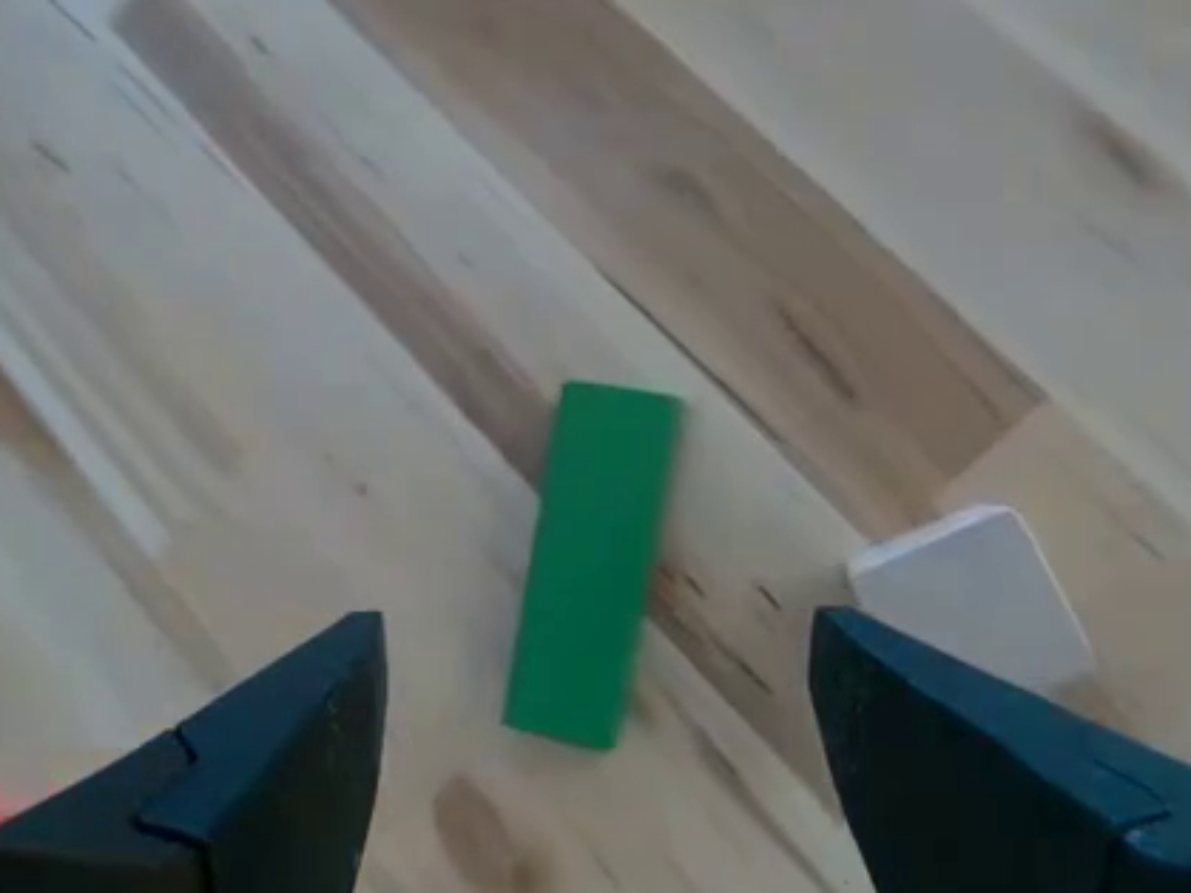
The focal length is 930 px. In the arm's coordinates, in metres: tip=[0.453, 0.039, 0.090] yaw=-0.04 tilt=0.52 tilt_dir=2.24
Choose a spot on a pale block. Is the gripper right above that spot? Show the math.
Pale block: pixel (970, 592)
Going straight down, the gripper lands at: (726, 590)
Gap right in the picture ~ 0.045 m
Gap up in the picture ~ 0.002 m
Picture right, in the arm's axes = (cos(yaw), sin(yaw)) = (cos(-0.04), sin(-0.04)) = (0.999, -0.040)
Picture up, in the arm's axes = (-sin(yaw), cos(yaw)) = (0.040, 0.999)
Move = gap right * picture right + gap up * picture up = 0.045 * (0.999, -0.040) + 0.002 * (0.040, 0.999) = (0.045, 0.000) m
New position = tip + move = (0.453, 0.039) + (0.045, 0.000) = (0.498, 0.039) m
Length of the move = sqrt(0.045**2 + 0.000**2) = 0.045 m
Lined up (within 0.02 m)? 0.045 >= 0.02, so no
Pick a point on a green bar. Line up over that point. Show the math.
Green bar: pixel (595, 567)
Going straight down, the gripper lands at: (726, 590)
Gap right in the picture ~ -0.024 m
Gap up in the picture ~ 0.005 m
Picture right, in the arm's axes = (cos(yaw), sin(yaw)) = (cos(-0.04), sin(-0.04)) = (0.999, -0.040)
Picture up, in the arm's axes = (-sin(yaw), cos(yaw)) = (0.040, 0.999)
Move = gap right * picture right + gap up * picture up = -0.024 * (0.999, -0.040) + 0.005 * (0.040, 0.999) = (-0.024, 0.006) m
New position = tip + move = (0.453, 0.039) + (-0.024, 0.006) = (0.429, 0.045) m
Length of the move = sqrt((-0.024)**2 + 0.006**2) = 0.025 m
Already lined up (within 0.02 m)? 0.025 >= 0.02, so no
